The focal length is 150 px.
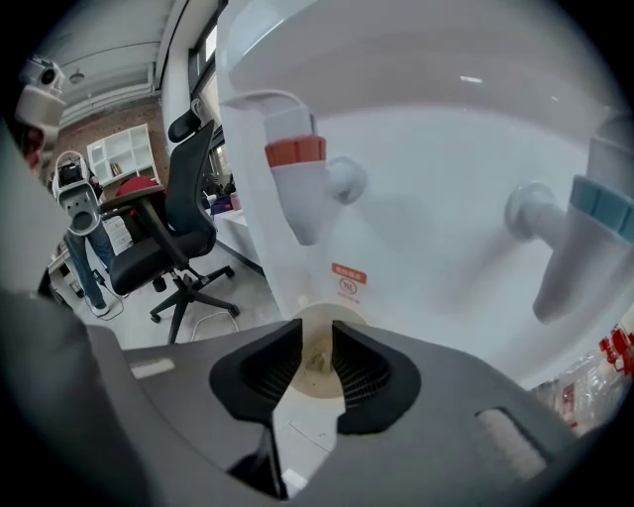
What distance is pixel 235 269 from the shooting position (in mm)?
1068

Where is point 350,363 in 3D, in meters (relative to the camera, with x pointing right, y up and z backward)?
(0.020, -0.068, -0.075)

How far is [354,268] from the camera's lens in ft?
0.371

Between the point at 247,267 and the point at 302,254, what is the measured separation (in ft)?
3.541

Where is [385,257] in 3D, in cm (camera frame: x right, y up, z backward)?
(4.5, -0.5, -9.3)

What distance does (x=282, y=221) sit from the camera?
0.125 metres

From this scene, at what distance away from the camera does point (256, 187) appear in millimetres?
117

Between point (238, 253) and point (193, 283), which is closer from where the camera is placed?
point (193, 283)

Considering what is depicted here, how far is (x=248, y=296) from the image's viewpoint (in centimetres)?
84.4

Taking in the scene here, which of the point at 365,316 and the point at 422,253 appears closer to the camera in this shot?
the point at 422,253

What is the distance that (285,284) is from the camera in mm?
167

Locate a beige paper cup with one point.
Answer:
[319,338]

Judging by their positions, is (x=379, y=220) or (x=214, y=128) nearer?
(x=379, y=220)

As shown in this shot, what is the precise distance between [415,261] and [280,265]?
0.123 meters

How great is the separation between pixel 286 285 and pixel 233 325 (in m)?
0.744

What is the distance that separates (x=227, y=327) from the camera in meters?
0.671

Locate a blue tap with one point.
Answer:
[596, 211]

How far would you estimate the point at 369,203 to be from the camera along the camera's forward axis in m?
0.084

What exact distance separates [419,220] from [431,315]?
0.227ft
